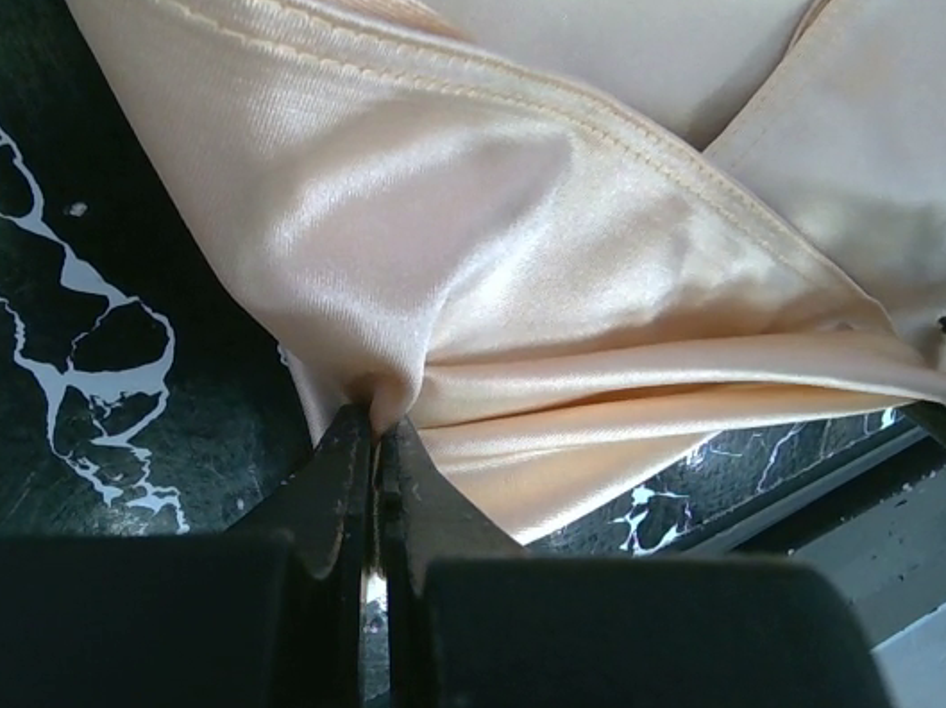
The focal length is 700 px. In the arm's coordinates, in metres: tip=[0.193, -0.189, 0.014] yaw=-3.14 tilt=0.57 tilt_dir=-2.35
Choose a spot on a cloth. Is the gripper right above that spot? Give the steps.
Cloth: at (485, 245)
Spot straight below the gripper: (376, 417)
Error right in the image ≈ 0.021 m
Error up in the image ≈ 0.039 m
Image right, in the arm's axes = (cos(yaw), sin(yaw)) = (cos(-3.14), sin(-3.14)) = (-1.000, -0.002)
Image up, in the arm's axes = (-sin(yaw), cos(yaw)) = (0.002, -1.000)
Move = error right * image right + error up * image up = 0.021 * (-1.000, -0.002) + 0.039 * (0.002, -1.000) = (-0.021, -0.039) m
Target = tip + move = (0.193, -0.189) + (-0.021, -0.039) = (0.172, -0.228) m
Length of the move = sqrt((-0.021)^2 + (-0.039)^2) = 0.044 m
Lined up (within 0.02 m)? 0.044 >= 0.02, so no
